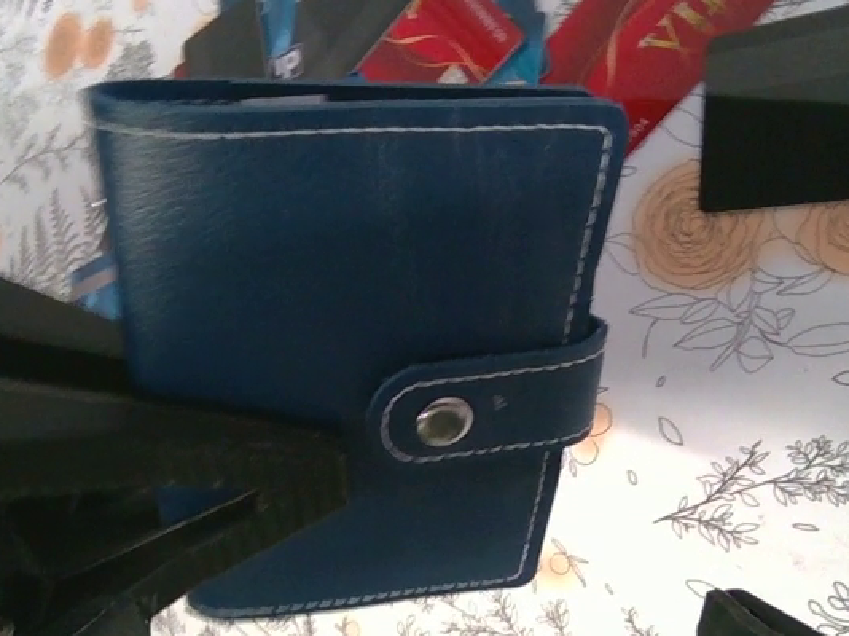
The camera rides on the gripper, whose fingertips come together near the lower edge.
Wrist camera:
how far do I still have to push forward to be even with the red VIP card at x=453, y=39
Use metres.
0.212 m.

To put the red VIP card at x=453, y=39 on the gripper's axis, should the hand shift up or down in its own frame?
Up.

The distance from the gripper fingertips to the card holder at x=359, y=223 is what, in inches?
2.3 in.

